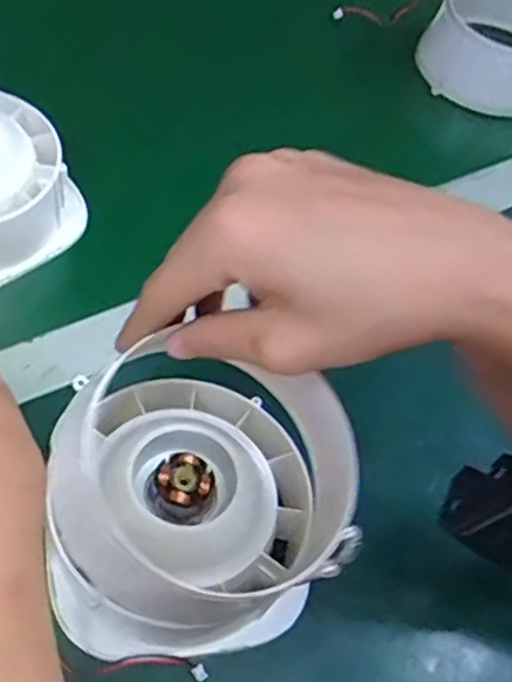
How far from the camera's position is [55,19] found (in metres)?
0.951

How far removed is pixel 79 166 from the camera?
1.064 metres

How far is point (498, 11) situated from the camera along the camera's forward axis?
706mm

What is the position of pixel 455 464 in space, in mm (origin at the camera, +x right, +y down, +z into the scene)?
(114, 75, 419)

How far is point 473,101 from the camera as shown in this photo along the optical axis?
63.2 centimetres

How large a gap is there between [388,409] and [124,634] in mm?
204

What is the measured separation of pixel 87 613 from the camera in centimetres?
32.5

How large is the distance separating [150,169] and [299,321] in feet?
2.875

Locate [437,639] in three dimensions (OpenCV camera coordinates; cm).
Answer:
(9.5, 16.0, 36.8)

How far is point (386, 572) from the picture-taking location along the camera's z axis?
38.7cm

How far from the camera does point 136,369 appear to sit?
36.1cm

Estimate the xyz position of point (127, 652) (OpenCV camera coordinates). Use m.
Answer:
(-0.065, 0.156, 0.324)

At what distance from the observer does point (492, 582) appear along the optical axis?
392 millimetres

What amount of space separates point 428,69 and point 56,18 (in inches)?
21.59

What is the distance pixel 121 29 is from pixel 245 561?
834 mm

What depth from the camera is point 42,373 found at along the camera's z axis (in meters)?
0.407

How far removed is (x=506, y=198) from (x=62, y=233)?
1.097ft

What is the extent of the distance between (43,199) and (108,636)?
280mm
